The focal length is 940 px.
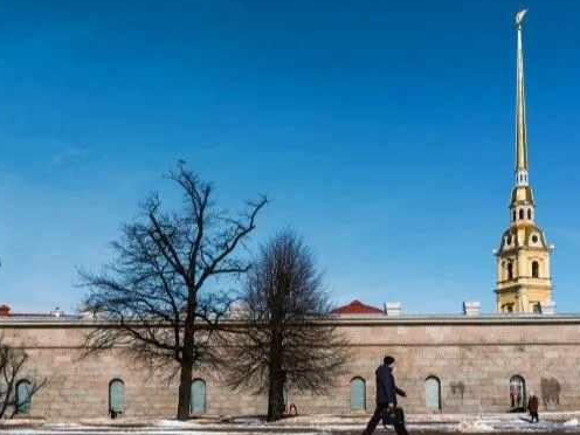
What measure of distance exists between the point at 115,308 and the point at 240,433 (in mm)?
12662

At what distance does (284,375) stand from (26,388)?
15.1 m

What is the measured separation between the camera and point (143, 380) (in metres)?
47.6

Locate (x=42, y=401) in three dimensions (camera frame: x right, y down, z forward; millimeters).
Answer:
(-12424, 9258, 46923)

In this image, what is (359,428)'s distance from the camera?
28.7 metres

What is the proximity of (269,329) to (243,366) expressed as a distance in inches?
159

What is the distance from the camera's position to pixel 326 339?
4173 centimetres

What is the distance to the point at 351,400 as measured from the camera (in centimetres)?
4738

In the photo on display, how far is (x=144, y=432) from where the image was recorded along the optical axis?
2772 centimetres

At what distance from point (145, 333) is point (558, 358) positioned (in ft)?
68.1

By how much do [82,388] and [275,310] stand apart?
1297cm

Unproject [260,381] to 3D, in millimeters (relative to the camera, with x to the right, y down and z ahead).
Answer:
(-1473, 8114, 46497)

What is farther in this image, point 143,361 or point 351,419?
point 143,361

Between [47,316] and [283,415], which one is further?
[47,316]

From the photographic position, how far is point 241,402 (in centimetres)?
4748

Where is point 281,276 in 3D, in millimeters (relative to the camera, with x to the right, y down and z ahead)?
(-390, 2612, 41679)

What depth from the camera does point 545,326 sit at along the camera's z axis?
1907 inches

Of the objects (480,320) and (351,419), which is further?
(480,320)

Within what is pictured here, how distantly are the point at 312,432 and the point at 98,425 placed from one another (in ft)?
33.4

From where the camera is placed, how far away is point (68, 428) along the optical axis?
30.2 m

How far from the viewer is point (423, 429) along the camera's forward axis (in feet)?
90.0
